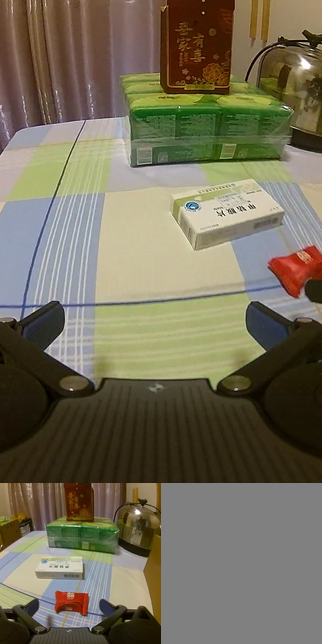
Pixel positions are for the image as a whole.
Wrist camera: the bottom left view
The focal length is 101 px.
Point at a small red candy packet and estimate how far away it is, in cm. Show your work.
Pixel: (71, 601)
Opposite edges: (55, 602), (88, 604)
Size in the image = sqrt((88 - 55)^2 + (604 - 602)^2) = 33 px
Real size: about 6.2 cm
Distance = focal length * real size / size in the image = 101 * 6.2 / 33 = 19.0 cm
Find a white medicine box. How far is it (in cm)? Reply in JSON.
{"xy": [60, 567], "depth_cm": 24.7}
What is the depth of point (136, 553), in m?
0.331
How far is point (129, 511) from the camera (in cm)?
28.7
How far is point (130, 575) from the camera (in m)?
0.248
